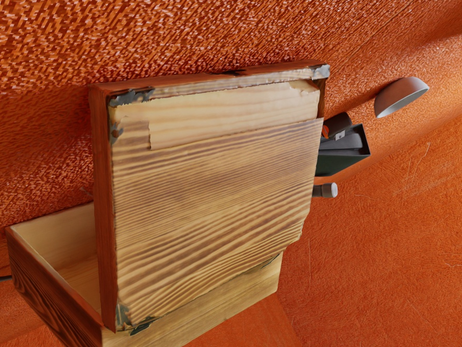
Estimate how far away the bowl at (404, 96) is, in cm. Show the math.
Opposite edges: (375, 114), (427, 84)
Physical size ~ 11.3 cm
Size in pixels = sqrt((427 - 375)**2 + (114 - 84)**2) = 60 px
Focal length ~ 480 px
Depth = focal length * physical size / size in pixels = 480 * 11.3 / 60 = 90.4 cm
